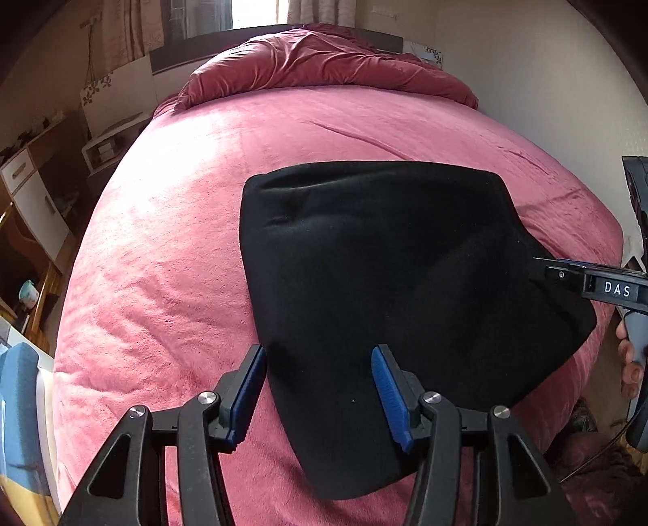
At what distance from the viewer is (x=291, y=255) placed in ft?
0.527

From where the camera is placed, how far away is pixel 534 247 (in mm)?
175

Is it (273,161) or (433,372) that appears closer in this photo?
(433,372)

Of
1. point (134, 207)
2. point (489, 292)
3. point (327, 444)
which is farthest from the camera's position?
point (134, 207)

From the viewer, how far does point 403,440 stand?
0.066 metres

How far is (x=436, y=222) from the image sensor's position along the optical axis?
0.172m

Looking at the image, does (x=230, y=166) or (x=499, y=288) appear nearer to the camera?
(x=499, y=288)

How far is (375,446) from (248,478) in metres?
0.089

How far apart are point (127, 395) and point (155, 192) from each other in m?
0.307

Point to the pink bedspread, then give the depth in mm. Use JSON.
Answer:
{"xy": [170, 251], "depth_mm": 237}

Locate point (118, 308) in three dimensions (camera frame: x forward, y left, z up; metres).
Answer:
(0.194, 0.207, -0.028)

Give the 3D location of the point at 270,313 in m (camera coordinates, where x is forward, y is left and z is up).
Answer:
(0.146, 0.029, -0.019)

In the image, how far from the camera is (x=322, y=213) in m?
0.178

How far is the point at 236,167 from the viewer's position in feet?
1.096

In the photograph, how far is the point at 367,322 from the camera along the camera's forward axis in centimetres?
14.1

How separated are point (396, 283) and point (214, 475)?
0.457ft

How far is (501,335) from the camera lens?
13.5cm

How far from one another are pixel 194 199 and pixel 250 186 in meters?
0.132
